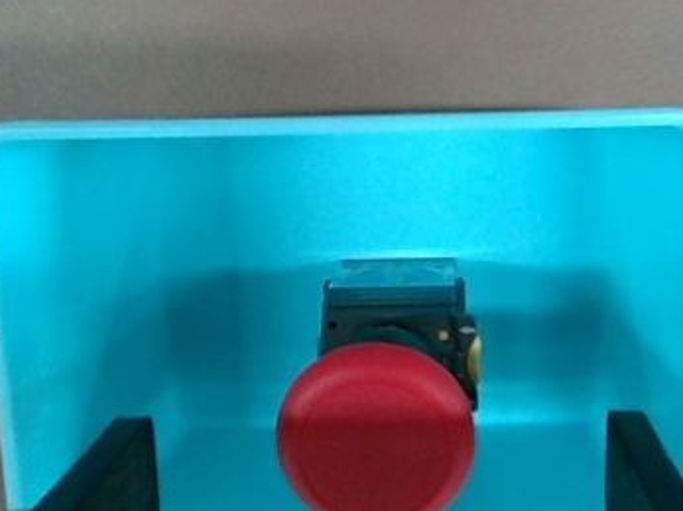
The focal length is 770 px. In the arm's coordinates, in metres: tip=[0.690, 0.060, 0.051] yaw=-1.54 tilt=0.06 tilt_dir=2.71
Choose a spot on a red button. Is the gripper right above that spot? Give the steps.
Red button: at (378, 439)
Going straight down, the gripper lands at: (385, 432)
Error right in the image ≈ 0.001 m
Error up in the image ≈ 0.008 m
Image right, in the arm's axes = (cos(yaw), sin(yaw)) = (cos(-1.54), sin(-1.54)) = (0.031, -1.000)
Image up, in the arm's axes = (-sin(yaw), cos(yaw)) = (1.000, 0.031)
Move = error right × image right + error up × image up = 0.001 × (0.031, -1.000) + 0.008 × (1.000, 0.031) = (0.008, -0.001) m
New position = tip + move = (0.690, 0.060) + (0.008, -0.001) = (0.698, 0.059) m
Length of the move = √(0.008² + (-0.001)²) = 0.008 m
Lined up (within 0.02 m)? 0.008 < 0.02, so yes
